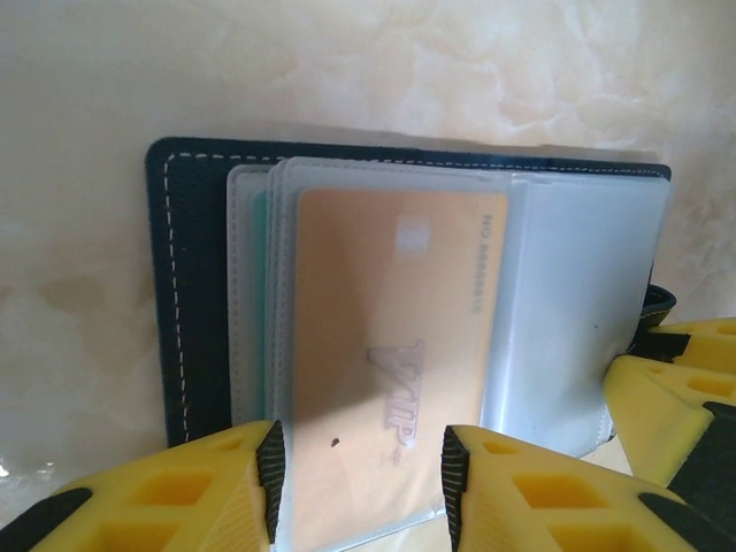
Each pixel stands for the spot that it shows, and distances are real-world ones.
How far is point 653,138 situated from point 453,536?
0.466 feet

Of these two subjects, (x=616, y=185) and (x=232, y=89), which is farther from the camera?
(x=616, y=185)

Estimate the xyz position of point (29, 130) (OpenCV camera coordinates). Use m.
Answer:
(-0.054, -0.024, 0.073)

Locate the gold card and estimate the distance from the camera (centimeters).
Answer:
(391, 345), 10.3 centimeters

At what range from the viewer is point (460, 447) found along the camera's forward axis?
8.0 cm

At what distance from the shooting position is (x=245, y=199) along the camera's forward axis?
86mm

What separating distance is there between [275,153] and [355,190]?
0.059ft

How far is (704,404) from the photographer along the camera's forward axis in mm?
121

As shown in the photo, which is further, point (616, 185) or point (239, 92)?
point (616, 185)

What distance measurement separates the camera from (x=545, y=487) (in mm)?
71

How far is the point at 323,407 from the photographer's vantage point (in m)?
0.099

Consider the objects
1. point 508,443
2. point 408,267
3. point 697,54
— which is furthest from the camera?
point 697,54

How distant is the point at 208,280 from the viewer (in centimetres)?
8.9

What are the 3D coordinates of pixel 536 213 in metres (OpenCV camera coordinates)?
(0.046, -0.017, 0.117)

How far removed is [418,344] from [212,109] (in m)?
0.067

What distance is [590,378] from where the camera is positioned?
0.146 metres

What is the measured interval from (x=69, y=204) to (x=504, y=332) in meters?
0.103

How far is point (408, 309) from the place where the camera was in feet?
0.339
